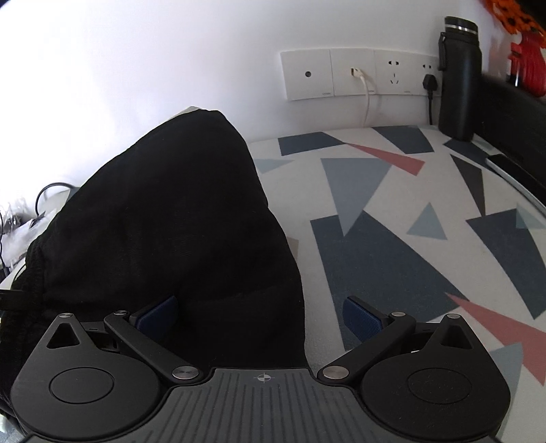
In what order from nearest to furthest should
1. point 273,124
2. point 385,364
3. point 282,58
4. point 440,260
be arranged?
1. point 385,364
2. point 440,260
3. point 282,58
4. point 273,124

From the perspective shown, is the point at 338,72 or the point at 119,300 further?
the point at 338,72

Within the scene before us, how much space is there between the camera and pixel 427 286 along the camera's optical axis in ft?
0.59

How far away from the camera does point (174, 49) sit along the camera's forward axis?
0.32 meters

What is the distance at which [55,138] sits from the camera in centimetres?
36.8

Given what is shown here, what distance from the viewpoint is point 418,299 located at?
6.89 inches

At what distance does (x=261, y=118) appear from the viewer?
0.41 metres

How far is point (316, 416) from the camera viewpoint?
4.3cm

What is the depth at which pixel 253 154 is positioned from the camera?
0.40 meters

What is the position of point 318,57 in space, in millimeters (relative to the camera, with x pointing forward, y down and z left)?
(343, -306, -97)

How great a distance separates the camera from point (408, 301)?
0.579 feet

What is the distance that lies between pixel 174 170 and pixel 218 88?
314mm

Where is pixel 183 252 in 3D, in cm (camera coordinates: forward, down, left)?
(13.4, 0.7, 4.1)

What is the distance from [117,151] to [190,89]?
0.609 ft

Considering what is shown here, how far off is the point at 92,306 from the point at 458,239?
1.051ft

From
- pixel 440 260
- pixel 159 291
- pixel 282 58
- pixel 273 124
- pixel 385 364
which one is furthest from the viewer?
pixel 273 124

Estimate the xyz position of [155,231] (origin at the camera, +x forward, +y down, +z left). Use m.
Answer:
(0.136, -0.005, 0.059)

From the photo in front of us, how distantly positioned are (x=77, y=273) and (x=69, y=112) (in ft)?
1.37

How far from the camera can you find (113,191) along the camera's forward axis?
0.469 ft

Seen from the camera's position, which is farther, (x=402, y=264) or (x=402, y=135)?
(x=402, y=135)

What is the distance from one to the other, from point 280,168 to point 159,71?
0.878ft

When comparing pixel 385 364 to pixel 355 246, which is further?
pixel 355 246

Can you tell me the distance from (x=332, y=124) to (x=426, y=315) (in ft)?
1.24
